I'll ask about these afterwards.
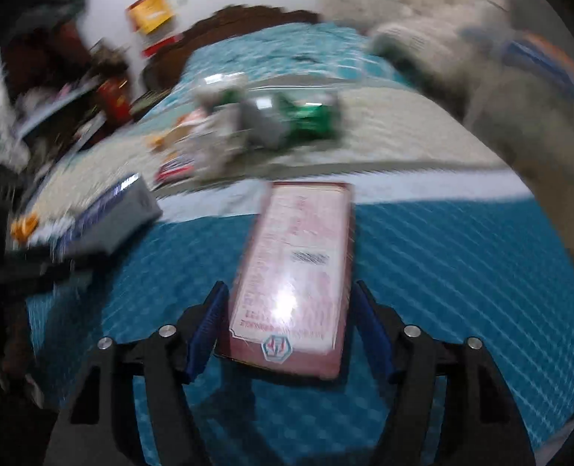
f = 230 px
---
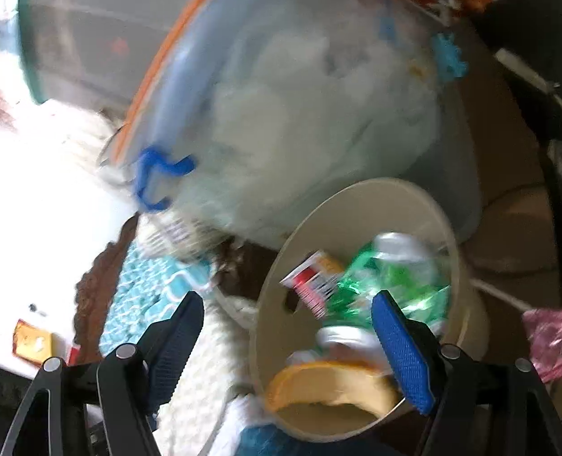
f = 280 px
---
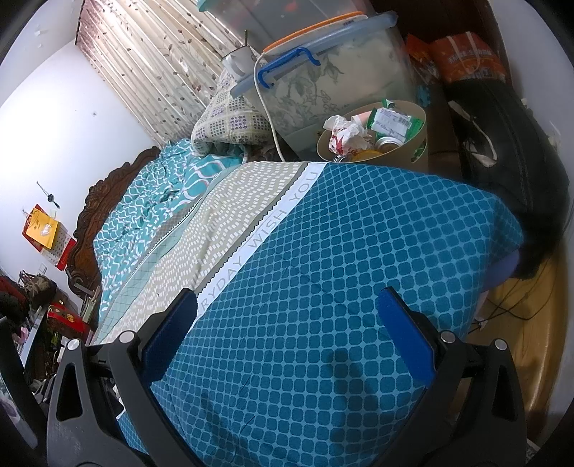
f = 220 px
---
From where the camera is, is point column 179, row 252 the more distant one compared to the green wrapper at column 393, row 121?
yes

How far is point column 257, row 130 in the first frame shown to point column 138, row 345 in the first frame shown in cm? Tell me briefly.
It comes to 21cm.

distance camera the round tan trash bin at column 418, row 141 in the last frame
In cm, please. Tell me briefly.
27cm or so.

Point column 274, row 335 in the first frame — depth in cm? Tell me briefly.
Maybe 9cm.

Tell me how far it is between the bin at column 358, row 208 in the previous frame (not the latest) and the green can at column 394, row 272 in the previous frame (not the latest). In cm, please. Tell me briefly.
I'd say 9cm.

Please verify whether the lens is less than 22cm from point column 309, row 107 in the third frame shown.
no

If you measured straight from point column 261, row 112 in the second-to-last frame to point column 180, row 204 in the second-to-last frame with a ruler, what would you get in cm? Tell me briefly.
My estimate is 26cm.

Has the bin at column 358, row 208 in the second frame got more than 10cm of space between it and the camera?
yes

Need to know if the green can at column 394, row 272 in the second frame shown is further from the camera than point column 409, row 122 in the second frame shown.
no

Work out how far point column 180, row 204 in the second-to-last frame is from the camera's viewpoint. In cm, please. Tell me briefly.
Close to 41cm.

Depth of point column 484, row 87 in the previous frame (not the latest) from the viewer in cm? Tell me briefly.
I'd say 36cm.

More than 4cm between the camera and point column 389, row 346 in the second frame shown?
yes

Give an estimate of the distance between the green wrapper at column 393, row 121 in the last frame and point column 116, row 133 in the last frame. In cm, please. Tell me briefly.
Around 270cm.

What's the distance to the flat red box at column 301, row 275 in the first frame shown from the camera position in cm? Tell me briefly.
About 11cm.

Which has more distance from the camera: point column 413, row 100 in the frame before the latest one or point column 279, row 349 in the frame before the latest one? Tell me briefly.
Point column 279, row 349 in the frame before the latest one, it's more distant.

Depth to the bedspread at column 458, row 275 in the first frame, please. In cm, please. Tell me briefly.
It's 12cm away.

